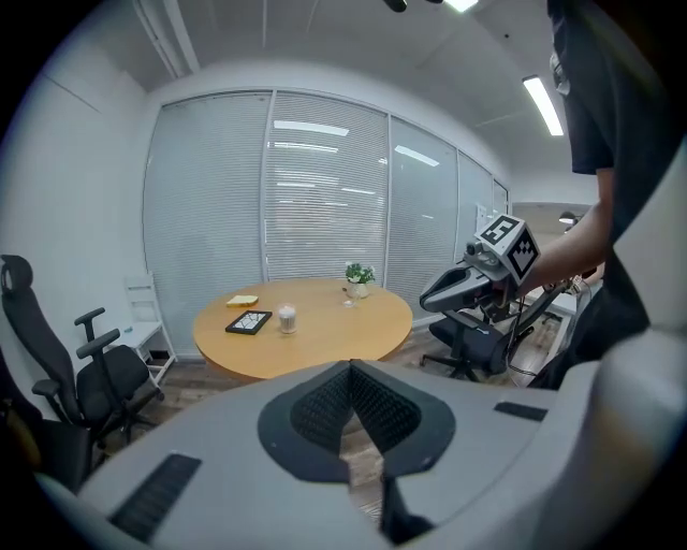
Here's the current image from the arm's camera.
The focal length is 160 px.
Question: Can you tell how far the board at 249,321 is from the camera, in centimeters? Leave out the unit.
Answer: 52.5

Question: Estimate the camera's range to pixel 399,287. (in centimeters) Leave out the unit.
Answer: 167.1

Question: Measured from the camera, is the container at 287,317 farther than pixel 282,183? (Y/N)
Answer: N.

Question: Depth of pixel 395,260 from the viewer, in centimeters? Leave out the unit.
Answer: 157.8

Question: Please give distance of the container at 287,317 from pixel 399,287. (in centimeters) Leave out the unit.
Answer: 141.4

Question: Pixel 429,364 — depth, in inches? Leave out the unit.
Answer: 49.6

